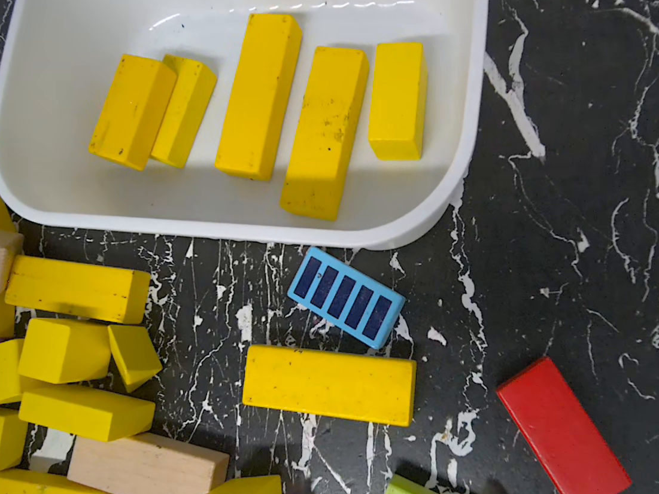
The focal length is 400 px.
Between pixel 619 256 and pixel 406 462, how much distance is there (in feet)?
0.48

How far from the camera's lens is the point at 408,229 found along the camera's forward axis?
0.15 metres

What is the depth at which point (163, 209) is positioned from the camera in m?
0.28

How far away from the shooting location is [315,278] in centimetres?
22.0

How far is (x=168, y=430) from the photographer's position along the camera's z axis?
25.0 cm

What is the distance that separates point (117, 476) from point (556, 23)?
338 millimetres

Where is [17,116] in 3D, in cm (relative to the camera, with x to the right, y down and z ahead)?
(-15.8, -6.2, 24.7)

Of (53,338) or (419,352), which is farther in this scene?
(53,338)

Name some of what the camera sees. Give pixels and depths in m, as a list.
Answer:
- white bin (46, 94): 0.259 m
- red block (563, 436): 0.162 m

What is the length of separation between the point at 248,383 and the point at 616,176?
0.712 feet

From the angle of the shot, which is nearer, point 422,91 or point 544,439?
point 544,439

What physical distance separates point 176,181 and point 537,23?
233mm

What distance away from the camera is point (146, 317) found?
269mm

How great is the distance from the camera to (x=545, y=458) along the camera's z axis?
0.16m

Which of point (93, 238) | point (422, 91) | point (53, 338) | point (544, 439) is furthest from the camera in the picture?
point (93, 238)

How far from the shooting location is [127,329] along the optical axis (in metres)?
0.25

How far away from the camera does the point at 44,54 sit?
258 mm

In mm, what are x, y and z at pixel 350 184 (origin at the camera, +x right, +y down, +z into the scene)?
(14, -33, 235)
